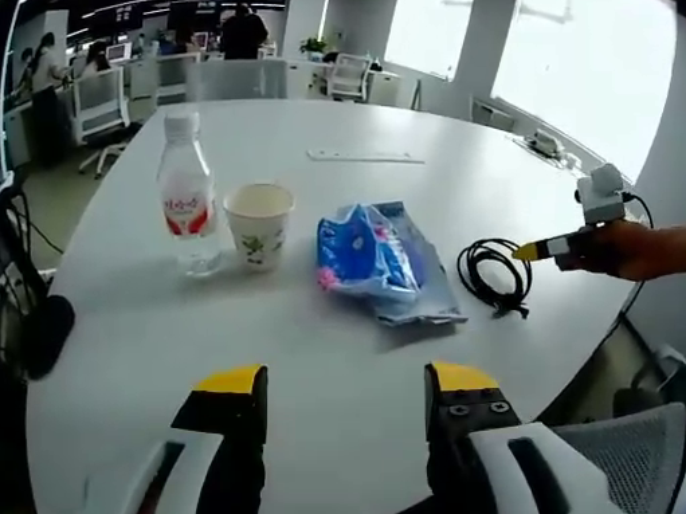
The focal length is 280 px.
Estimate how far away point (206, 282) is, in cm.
28.1
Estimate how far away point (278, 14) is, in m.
4.361
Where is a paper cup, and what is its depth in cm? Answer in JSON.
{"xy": [250, 231], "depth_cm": 26.6}
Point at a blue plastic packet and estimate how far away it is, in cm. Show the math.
Pixel: (363, 262)
Edge pixels: (316, 244), (407, 256)
Size in pixels = sqrt((407 - 316)**2 + (256 - 244)**2) = 92 px
True size ~ 10.9 cm
Depth = focal length * true size / size in pixels = 280 * 10.9 / 92 = 33.2 cm
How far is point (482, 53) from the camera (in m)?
2.411
